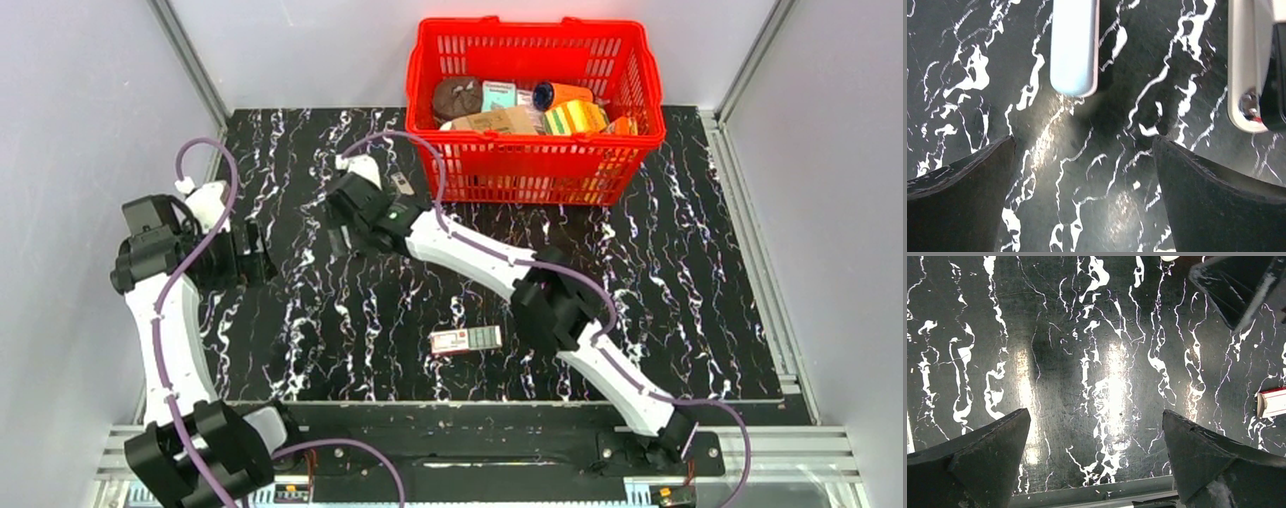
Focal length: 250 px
### How far am I from the stapler at pixel (x=1259, y=49), measured at the fingertips (centimetres)? A rough figure will do.
13

